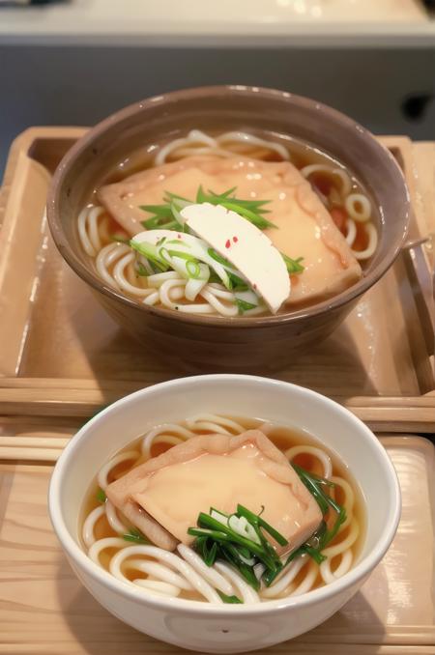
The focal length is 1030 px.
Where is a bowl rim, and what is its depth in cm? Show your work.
Location: (197, 317)
Edge pixels: (49, 195), (409, 221)
Apparent size = sqrt((409 - 49)^2 + (221 - 195)^2) = 361 px
True size: about 18.9 cm
Distance from the camera = focal length * true size / apparent size = 1030 * 18.9 / 361 = 53.9 cm
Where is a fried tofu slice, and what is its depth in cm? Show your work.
Location: (258, 185)
Edge pixels: (101, 186), (359, 264)
Apparent size = sqrt((359 - 101)^2 + (264 - 186)^2) = 270 px
True size: about 15.6 cm
Distance from the camera = focal length * true size / apparent size = 1030 * 15.6 / 270 = 59.5 cm
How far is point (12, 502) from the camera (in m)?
0.521
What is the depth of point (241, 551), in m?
0.468
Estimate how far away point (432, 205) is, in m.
0.658
